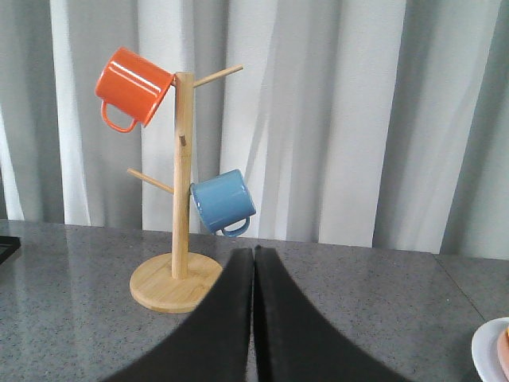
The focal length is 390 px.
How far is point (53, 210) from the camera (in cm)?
72.2
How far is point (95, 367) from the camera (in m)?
0.410
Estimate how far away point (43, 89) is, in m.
0.650
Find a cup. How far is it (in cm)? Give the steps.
Position in the image: (131, 83)
Edge pixels: (100, 77), (156, 108)
Size in pixels = √((156 - 100)² + (108 - 77)²) = 64 px
Physical size ≈ 6.7 cm
Depth = focal length · physical size / size in pixels = 390 · 6.7 / 64 = 40.8 cm
